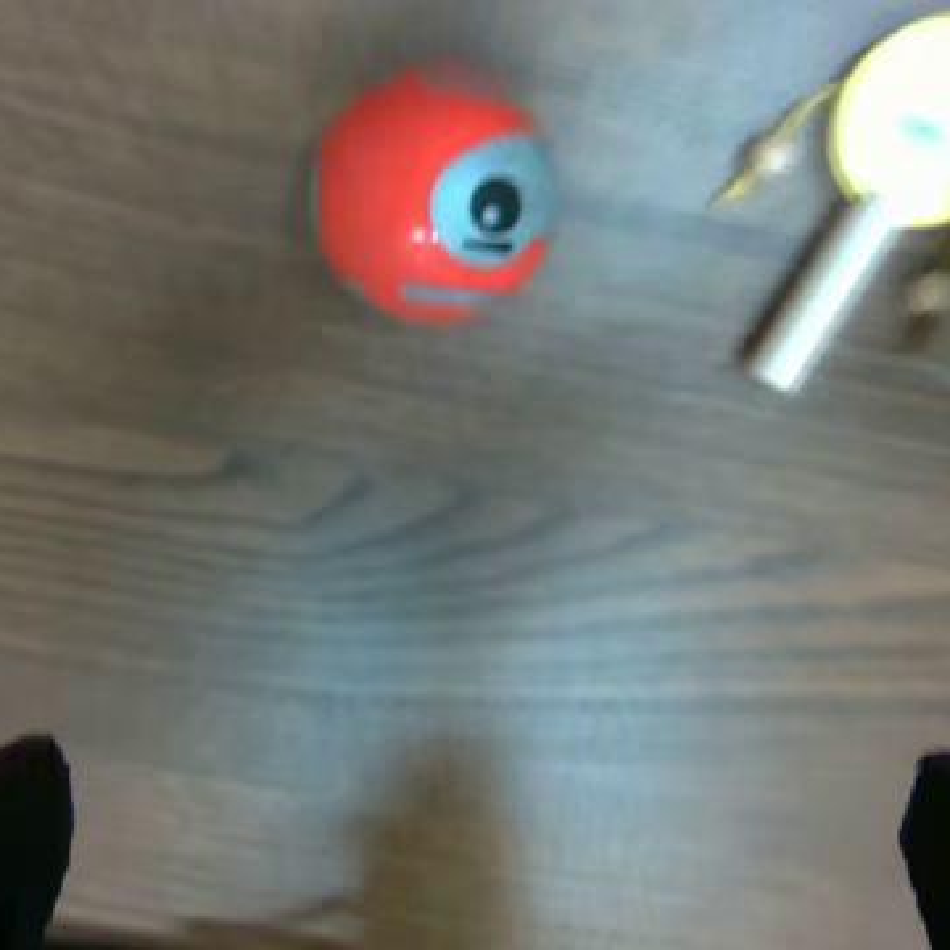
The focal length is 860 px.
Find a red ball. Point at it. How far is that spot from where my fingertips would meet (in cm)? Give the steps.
Where the fingertips would meet: at (486, 781), depth ≈ 9.5 cm
Red ball: at (434, 183), depth ≈ 17.9 cm
Ahead = object depth − fingertip depth = 17.9 − 9.5 = 8.4 cm
Right of the fingertips ≈ -1.2 cm
Down from the fingertips ≈ -9.5 cm
Distance = √(ahead² + right² + down²) = √(8.4² + (-1.2)² + (-9.5)²) = 12.7 cm
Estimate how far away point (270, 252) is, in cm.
24.0
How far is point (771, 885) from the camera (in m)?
0.31
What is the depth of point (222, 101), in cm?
22.7
